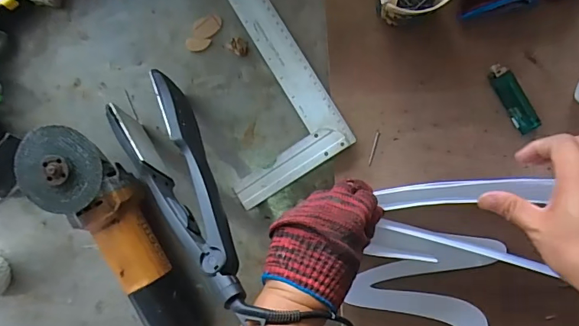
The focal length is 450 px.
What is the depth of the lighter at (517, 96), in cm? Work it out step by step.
Endpoints: (493, 64), (531, 132)
Real size ≈ 8.4 cm
Size in the image = √((531 − 493)² + (132 − 64)²) = 78 px
Distance = focal length × real size ÷ size in the image = 450 × 8.4 ÷ 78 = 48.5 cm
